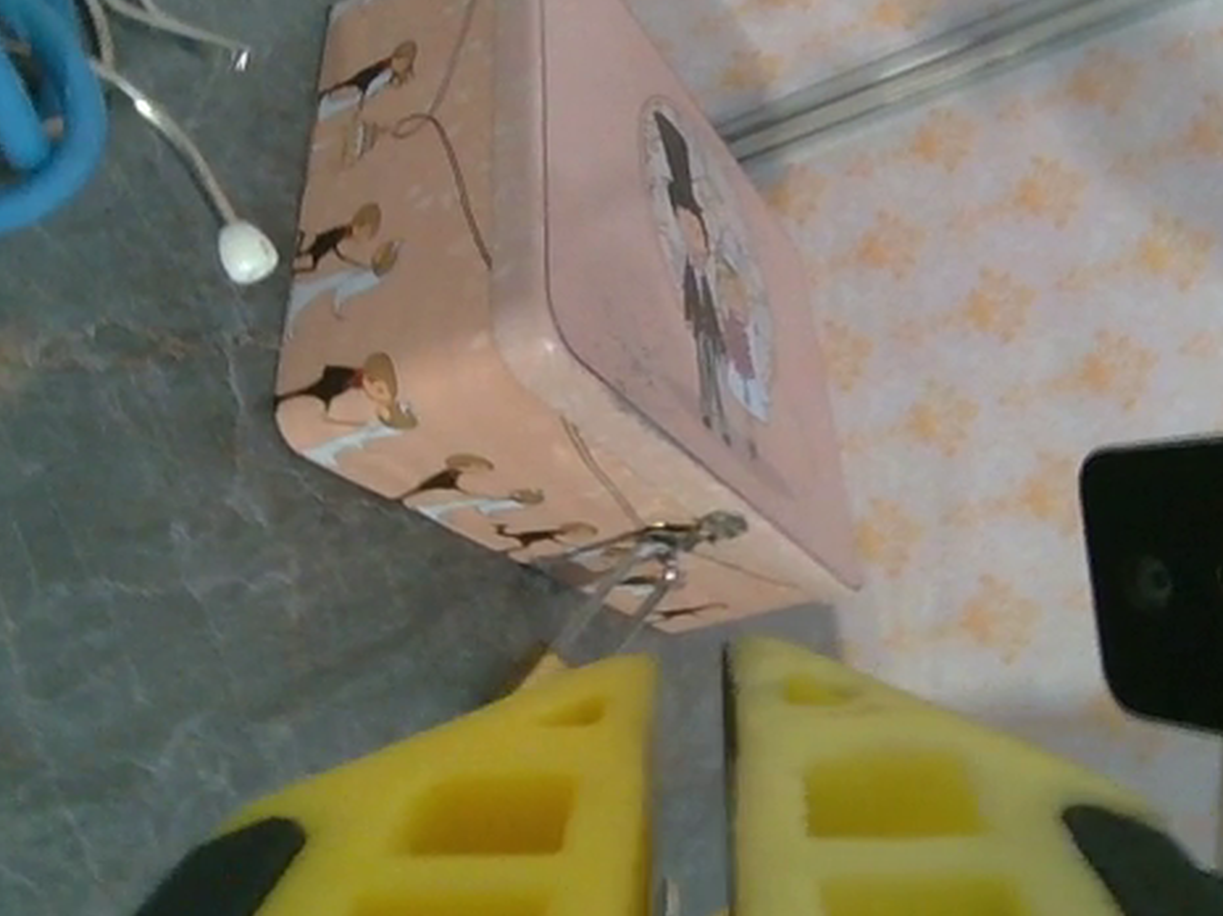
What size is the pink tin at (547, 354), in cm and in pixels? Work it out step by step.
Physical span ≈ 26.7 cm
Opposite edges: (325, 35), (732, 620)
Span in the image = √((732 − 325)² + (620 − 35)²) = 713 px
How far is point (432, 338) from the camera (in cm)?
25.2
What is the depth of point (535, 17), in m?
0.295
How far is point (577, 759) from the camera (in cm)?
7.1
